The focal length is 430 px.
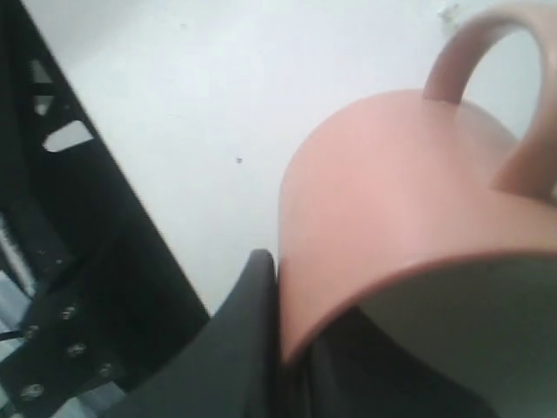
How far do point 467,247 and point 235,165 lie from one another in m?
0.201

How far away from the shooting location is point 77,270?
31.7 centimetres

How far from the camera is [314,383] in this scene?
0.215ft

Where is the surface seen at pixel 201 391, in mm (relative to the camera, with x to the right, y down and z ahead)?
(-11, 29, 62)

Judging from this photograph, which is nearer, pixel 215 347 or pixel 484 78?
pixel 215 347

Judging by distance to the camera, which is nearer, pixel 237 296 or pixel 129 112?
pixel 237 296

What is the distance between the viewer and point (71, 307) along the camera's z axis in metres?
0.307

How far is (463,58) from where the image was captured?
0.358ft

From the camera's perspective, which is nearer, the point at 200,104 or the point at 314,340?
the point at 314,340

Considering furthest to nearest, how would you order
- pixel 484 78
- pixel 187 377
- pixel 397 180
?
pixel 484 78
pixel 397 180
pixel 187 377

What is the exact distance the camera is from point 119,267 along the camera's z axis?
31.2 centimetres

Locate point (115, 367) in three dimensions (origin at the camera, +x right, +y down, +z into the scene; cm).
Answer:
(-11.7, 12.7, 31.2)

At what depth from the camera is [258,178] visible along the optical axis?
0.258 m

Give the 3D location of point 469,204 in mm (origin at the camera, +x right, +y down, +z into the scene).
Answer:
(34, 2, 77)

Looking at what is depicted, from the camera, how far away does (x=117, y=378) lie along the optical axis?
31.8 cm

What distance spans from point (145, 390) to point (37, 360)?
0.291 meters

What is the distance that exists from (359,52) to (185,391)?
203mm

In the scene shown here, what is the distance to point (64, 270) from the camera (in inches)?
12.71

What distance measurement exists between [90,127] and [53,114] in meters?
0.034

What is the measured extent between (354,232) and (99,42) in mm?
241

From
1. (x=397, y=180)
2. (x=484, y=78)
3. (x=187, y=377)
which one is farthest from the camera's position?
(x=484, y=78)

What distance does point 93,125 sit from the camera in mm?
279
